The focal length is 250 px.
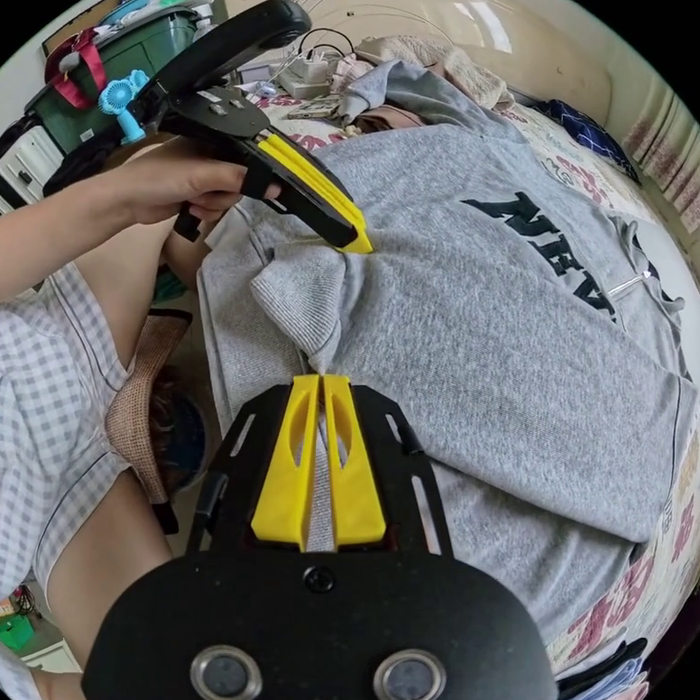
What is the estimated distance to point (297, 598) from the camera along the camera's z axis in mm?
34

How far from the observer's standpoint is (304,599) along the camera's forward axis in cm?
3.4

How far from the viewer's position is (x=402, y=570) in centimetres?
4.1

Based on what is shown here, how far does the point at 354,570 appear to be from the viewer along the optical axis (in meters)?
0.041

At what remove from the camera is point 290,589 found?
0.036 m

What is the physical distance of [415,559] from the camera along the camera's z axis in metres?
0.044

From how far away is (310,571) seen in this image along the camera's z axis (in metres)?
0.040

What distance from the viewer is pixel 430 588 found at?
0.037 m

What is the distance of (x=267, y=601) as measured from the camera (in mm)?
32
